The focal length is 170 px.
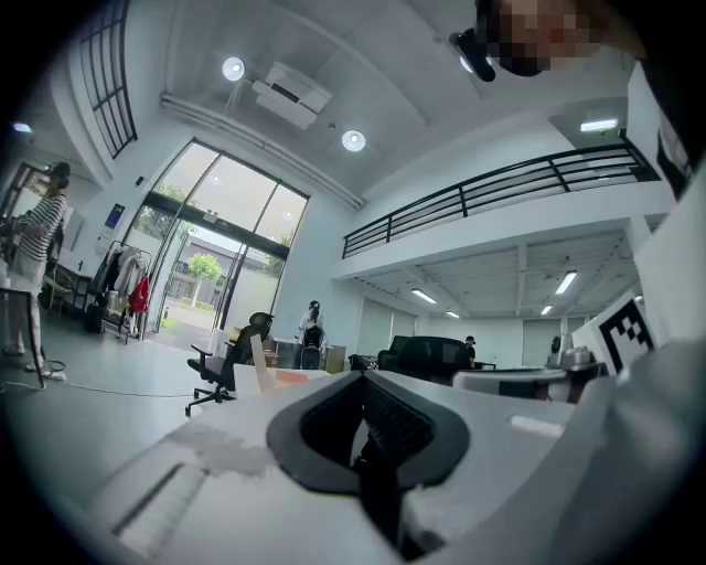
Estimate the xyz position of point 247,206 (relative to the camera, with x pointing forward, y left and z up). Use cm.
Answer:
(310.5, 246.8, 182.1)

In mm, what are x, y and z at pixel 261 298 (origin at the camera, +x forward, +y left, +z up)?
(3248, 2043, -219)

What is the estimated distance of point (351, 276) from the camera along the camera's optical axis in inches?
144.28

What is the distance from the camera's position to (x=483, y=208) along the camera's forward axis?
6.452 ft

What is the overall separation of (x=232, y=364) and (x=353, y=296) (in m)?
3.436

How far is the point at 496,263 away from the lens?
2314 mm

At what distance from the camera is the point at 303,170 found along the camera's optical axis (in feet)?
11.312

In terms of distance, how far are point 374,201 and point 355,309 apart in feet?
9.563

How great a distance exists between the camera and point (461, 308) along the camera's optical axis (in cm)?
483.3

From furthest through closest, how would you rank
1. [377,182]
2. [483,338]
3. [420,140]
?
[483,338] → [377,182] → [420,140]

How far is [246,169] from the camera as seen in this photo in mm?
3056

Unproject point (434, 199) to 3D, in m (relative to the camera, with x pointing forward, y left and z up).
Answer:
(2.619, -1.357, 1.596)

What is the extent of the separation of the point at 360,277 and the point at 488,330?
4.538 metres

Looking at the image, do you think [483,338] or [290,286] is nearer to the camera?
[290,286]

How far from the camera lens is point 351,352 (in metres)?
4.206

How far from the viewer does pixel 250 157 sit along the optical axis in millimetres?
2887

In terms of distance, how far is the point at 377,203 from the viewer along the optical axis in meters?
3.882

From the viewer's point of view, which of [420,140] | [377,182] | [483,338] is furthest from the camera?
[483,338]

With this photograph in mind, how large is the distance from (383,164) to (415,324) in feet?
17.750

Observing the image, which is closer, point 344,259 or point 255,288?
point 255,288

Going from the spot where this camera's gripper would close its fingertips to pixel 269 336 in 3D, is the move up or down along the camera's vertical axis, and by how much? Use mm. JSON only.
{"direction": "down", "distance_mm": 852}

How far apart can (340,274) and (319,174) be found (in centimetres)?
256.6

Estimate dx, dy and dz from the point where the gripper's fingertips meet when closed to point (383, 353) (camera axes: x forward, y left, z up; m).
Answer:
(1.230, -0.204, -0.499)

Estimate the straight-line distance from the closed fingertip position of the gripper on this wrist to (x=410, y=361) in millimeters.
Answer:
777

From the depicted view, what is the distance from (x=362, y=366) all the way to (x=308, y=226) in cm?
363.0

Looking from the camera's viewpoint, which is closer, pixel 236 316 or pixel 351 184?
pixel 236 316

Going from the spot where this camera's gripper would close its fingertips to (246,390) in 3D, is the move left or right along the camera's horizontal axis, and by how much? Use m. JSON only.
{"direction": "left", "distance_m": 0.513}
